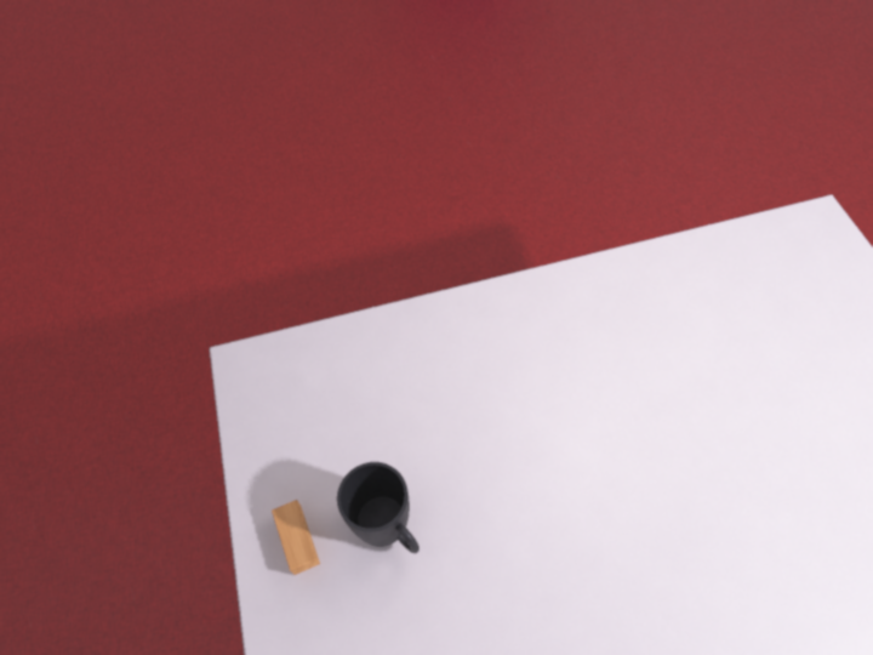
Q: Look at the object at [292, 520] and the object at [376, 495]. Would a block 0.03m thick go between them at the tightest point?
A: yep
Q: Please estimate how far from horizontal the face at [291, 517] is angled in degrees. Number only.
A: 0
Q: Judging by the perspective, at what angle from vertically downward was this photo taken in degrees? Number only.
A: 31
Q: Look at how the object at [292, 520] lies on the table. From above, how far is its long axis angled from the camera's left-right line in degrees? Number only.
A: 67
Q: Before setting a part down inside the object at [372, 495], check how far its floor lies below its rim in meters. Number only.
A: 0.10
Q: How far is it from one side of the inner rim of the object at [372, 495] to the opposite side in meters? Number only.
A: 0.07
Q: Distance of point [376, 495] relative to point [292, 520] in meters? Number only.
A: 0.11
